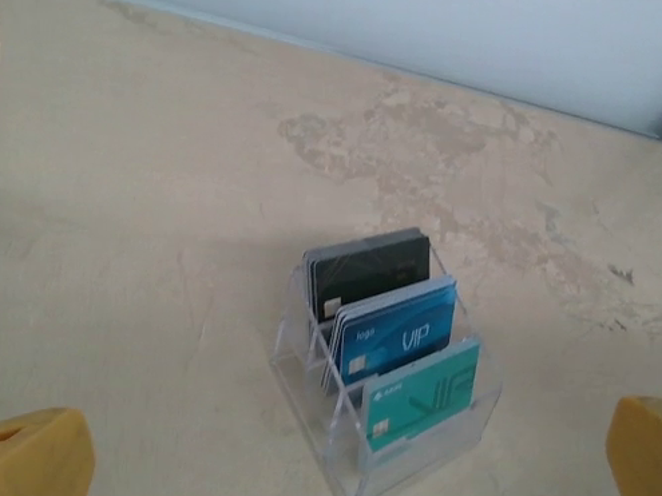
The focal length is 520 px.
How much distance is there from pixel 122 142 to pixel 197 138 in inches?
2.21

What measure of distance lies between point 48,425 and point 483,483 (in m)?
0.286

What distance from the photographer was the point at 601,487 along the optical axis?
340 millimetres

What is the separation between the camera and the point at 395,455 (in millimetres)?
285

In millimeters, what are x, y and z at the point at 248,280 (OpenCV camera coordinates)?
(-54, 21, 339)

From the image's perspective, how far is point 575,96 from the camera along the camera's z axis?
0.803 meters

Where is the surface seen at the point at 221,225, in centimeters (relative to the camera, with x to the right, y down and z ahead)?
(-7.5, -1.6, 35.9)

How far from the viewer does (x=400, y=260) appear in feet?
1.007

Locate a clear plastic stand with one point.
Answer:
[325, 431]

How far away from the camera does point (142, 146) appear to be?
378mm

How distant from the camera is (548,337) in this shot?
1.351ft

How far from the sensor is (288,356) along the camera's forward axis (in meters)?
0.313

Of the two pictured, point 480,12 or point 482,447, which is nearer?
point 482,447

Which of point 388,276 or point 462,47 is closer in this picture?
point 388,276

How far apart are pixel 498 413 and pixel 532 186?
28.9 centimetres

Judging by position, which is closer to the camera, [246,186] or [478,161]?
[246,186]

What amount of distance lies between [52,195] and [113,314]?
9.3 cm

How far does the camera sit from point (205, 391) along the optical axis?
28.3cm
